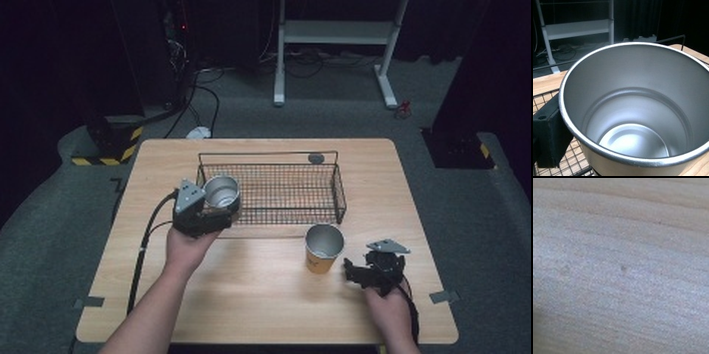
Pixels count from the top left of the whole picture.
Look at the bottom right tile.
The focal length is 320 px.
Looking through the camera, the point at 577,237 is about 0.115 meters away.
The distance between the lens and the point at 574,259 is 0.111 meters.
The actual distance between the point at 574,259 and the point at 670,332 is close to 0.041 meters.
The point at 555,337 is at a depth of 0.099 meters.
